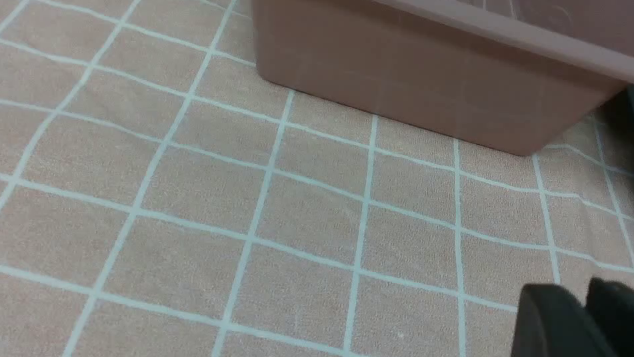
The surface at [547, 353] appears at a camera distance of 9.5 centimeters.
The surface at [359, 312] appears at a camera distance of 24.3 centimeters.
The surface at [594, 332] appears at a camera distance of 9.6 centimeters.
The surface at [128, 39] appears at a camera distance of 31.9 centimeters.
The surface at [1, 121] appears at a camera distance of 26.4 centimeters.
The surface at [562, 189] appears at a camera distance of 32.6 centimeters.
